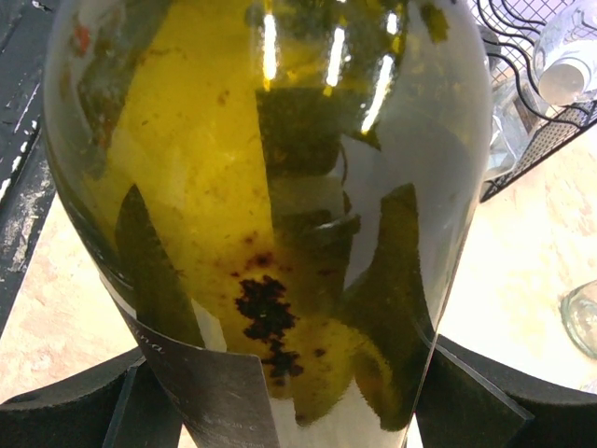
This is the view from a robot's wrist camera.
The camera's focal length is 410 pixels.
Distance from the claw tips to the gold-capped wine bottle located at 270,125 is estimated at 10.9 cm.
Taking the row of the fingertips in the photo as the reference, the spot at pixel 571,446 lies below it.
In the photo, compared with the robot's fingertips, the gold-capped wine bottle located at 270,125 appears higher.
